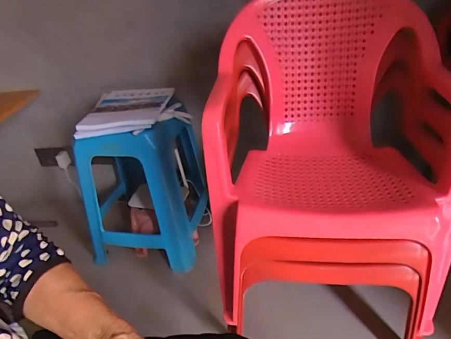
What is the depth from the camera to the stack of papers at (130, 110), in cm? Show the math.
Edges: (74, 138), (174, 89)
Actual size across the view ≈ 33.2 cm
Size in pixels = √((174 − 74)² + (138 − 89)²) = 111 px
Focal length ≈ 350 px
Depth = focal length × actual size / size in pixels = 350 × 33.2 / 111 = 104.7 cm
